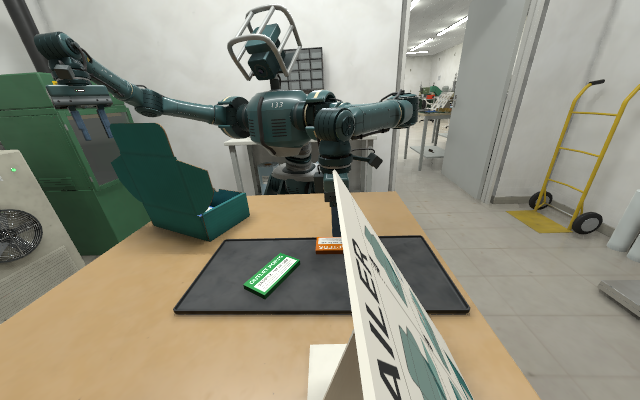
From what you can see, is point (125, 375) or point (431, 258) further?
point (431, 258)

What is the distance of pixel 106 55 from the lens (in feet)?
6.706

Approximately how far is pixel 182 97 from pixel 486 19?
312.5cm

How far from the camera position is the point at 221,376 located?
305mm

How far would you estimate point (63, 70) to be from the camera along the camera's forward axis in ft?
1.673

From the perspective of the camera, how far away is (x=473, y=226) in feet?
6.822

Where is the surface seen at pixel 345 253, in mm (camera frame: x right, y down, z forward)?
(12, 25, 106)

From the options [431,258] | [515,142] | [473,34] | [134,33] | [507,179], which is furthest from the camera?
[473,34]

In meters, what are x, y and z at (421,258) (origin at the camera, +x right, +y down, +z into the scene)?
(0.219, 0.126, 0.495)

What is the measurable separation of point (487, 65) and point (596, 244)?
1.854 m

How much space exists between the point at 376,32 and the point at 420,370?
2344 millimetres

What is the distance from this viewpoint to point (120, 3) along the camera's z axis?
1.886 m

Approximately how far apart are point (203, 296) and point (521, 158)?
114.89 inches

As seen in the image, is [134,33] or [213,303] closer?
[213,303]

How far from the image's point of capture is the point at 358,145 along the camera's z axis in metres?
2.272

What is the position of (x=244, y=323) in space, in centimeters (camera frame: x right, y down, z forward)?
(-12.4, 20.2, 37.6)

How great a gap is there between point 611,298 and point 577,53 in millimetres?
1918

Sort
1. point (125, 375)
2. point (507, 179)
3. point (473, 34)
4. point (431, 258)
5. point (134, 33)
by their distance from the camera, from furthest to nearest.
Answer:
point (473, 34), point (507, 179), point (134, 33), point (431, 258), point (125, 375)

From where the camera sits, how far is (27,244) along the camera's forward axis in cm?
130.4

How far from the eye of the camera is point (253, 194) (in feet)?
8.322

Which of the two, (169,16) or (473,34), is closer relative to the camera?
(169,16)

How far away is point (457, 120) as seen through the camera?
2.952 metres

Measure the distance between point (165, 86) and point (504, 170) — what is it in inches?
133.01
